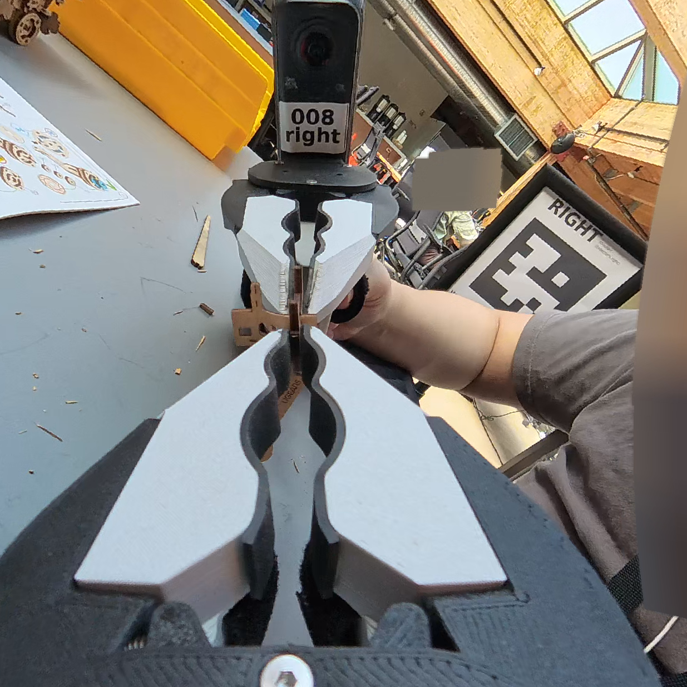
Which of the surface at <4, 198> and the surface at <257, 486> is the camera farther from?
=> surface at <4, 198>
Let me know whether the surface at <239, 374> is farther from the camera than 2 inches. Reply YES or NO.
=> YES
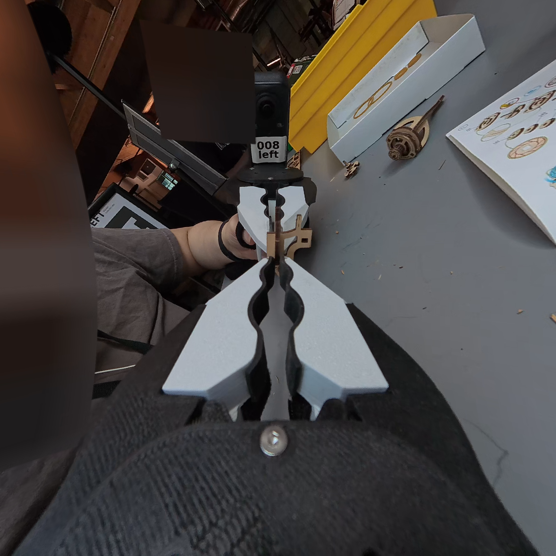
Which of the wheel-and-shaft subassembly at <406, 141> and the surface at <485, 498> is the camera farther from?
=> wheel-and-shaft subassembly at <406, 141>
Let me know whether the booklet at <511, 150> is farther from the camera than 10 inches. Reply YES or NO.
=> NO
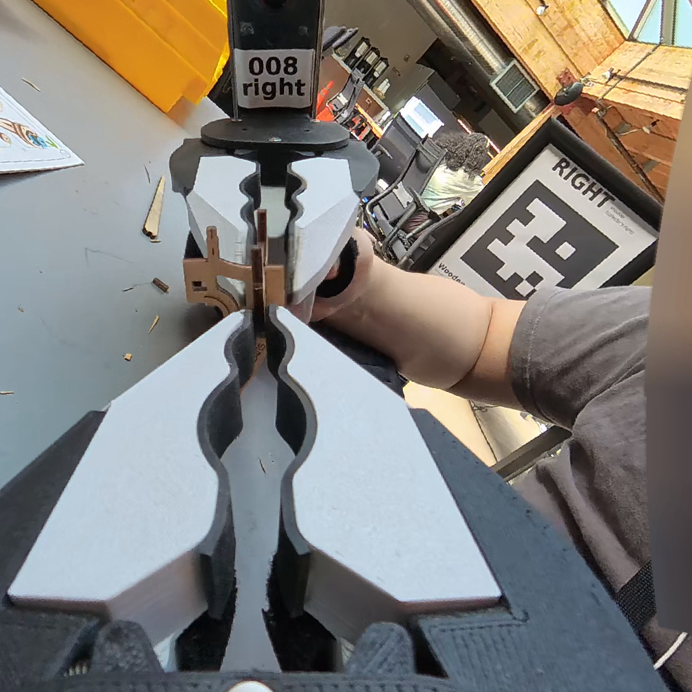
Which of the surface at <386, 241> and the flat slotted wooden plate at <203, 276> is the camera farther from?
=> surface at <386, 241>
Let me know whether the surface at <179, 572> is farther from the camera than 4 inches. Reply YES or NO.
=> NO
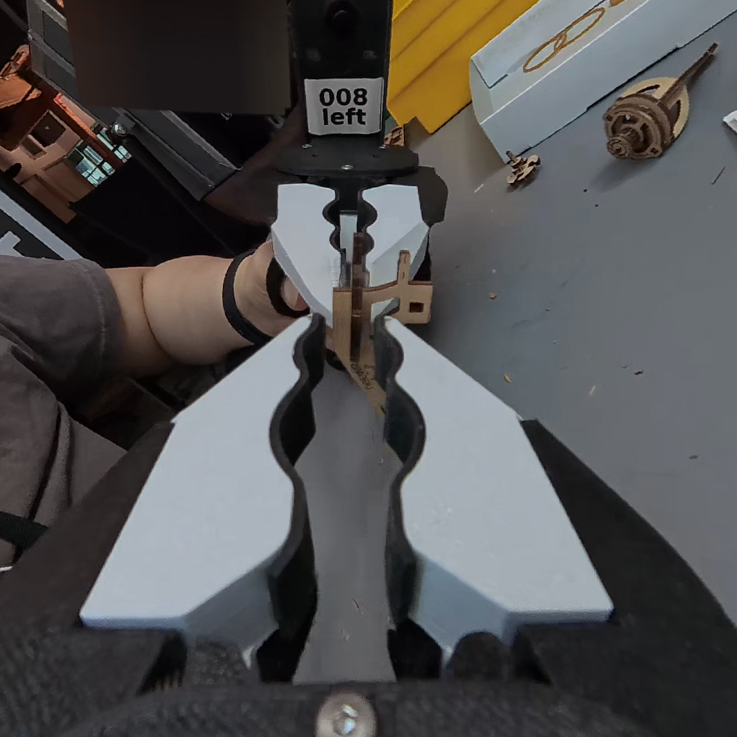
Which of the white box at <627, 26> and the surface at <521, 672> is the camera farther from?
=> white box at <627, 26>
Let me know whether the wooden gear assembly at <647, 120> is farther from the camera than 4 inches. Reply YES or NO.
=> YES
